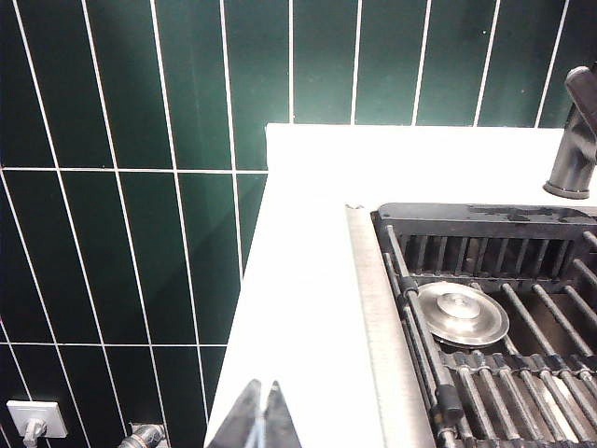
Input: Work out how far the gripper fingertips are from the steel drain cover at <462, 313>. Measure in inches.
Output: The steel drain cover at <462, 313> lies roughly 12.5 inches from the fingertips.
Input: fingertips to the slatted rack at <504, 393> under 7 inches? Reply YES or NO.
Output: NO
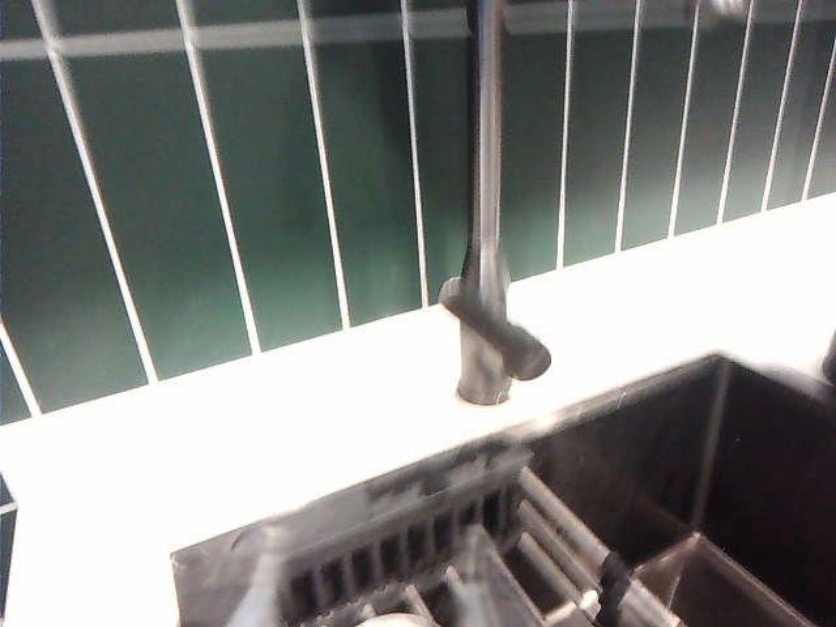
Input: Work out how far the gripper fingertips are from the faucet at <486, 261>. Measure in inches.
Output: The faucet at <486, 261> lies roughly 14.4 inches from the fingertips.
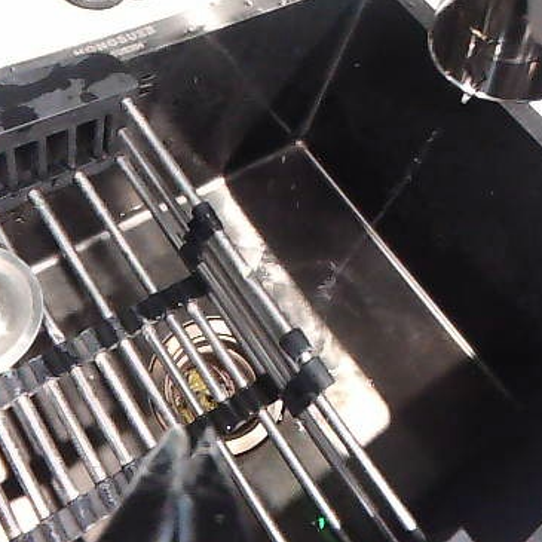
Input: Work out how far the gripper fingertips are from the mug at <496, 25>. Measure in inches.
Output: The mug at <496, 25> lies roughly 13.4 inches from the fingertips.
